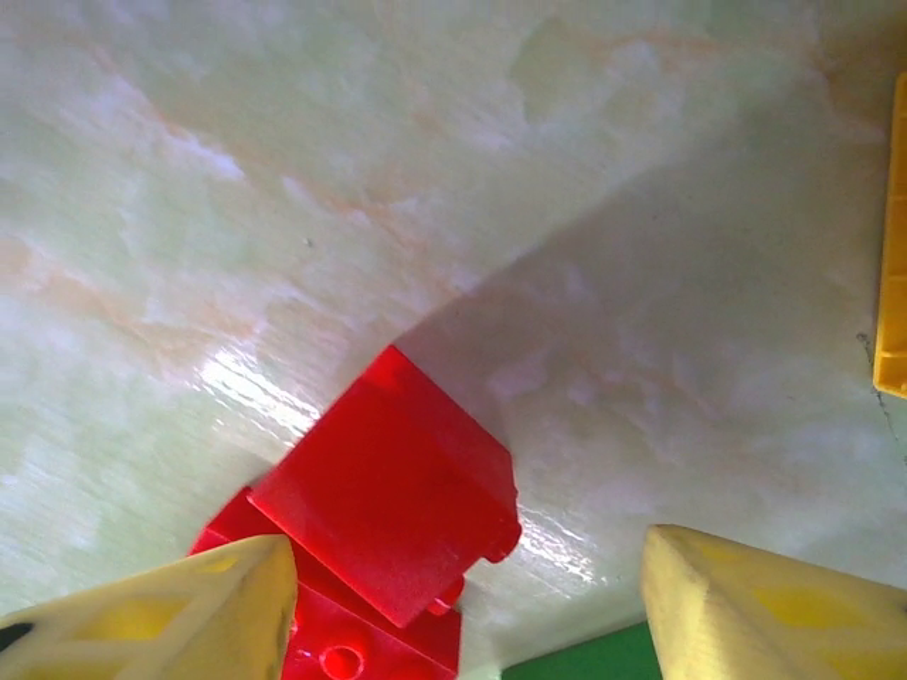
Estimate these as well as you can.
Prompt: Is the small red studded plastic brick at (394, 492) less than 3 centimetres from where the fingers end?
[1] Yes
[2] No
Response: 1

